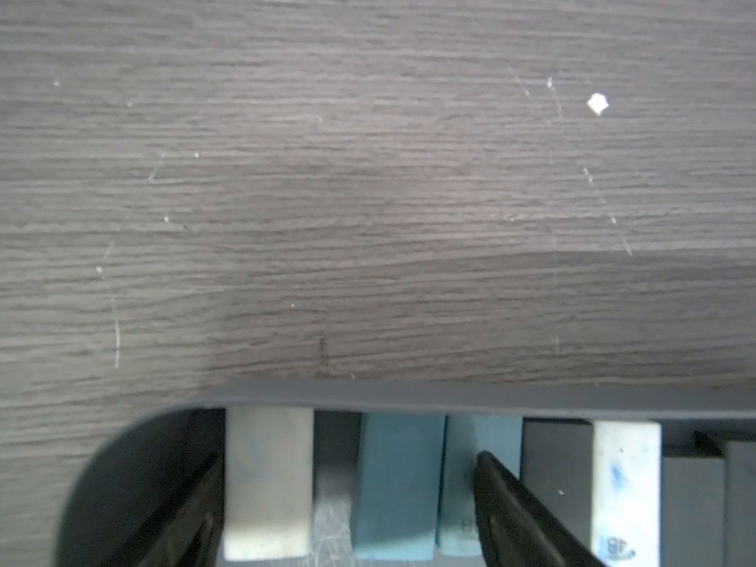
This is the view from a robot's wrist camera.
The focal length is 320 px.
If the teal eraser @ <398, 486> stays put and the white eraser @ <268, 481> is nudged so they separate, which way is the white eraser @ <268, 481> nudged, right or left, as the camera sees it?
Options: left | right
left
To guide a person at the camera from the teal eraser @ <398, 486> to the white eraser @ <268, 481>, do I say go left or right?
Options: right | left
left
